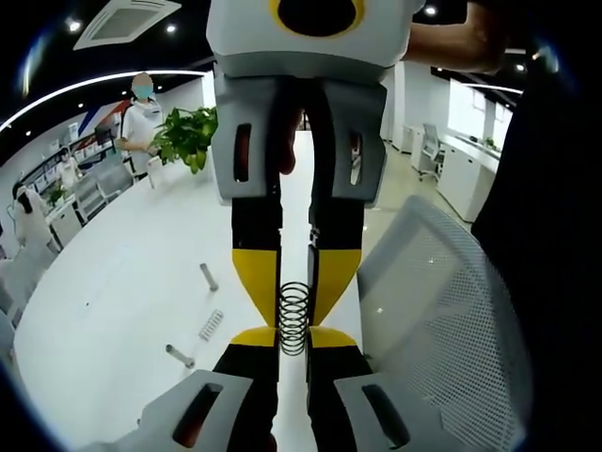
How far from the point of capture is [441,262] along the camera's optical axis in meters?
0.202

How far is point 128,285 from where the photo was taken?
0.313 meters

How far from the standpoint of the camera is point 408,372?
189 mm

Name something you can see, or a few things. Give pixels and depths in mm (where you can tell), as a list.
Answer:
- short metal pin (208, 276): 297 mm
- steel spring (293, 318)
- white mesh chair (442, 311)
- loose spring (212, 325): 258 mm

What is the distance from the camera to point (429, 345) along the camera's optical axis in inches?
7.52

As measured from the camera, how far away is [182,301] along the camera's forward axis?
11.56 inches

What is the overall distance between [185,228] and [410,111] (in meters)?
4.882

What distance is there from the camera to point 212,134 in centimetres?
60.7

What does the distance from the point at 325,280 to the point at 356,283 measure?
250mm

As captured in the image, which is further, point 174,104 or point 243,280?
point 174,104

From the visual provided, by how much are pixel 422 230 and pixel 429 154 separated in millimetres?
2919

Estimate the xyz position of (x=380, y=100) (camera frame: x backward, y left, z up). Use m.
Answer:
(-0.076, -0.042, 0.067)

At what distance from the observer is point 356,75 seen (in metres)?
0.066

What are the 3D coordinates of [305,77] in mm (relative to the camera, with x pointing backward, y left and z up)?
(-73, -4, 74)

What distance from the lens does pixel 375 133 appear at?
8.1 cm

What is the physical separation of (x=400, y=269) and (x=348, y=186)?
240 millimetres

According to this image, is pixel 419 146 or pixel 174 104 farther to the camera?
pixel 174 104

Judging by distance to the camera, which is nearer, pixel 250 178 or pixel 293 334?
pixel 250 178
